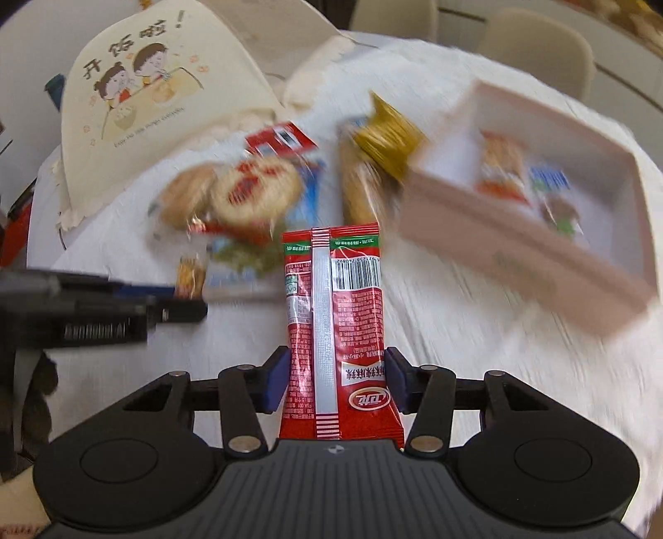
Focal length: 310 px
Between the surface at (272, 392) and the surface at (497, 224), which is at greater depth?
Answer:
The surface at (497, 224).
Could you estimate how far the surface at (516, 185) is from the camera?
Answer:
About 9.2 in.
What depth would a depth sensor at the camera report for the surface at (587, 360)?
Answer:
About 6.7 in.
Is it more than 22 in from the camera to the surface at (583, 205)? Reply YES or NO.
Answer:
NO.
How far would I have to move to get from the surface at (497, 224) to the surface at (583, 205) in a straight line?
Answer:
About 6.6 in.
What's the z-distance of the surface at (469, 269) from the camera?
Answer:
About 8.7 in.
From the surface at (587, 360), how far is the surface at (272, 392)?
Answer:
About 8.8 in.
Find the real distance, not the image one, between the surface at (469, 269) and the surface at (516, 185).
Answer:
About 3.8 in.
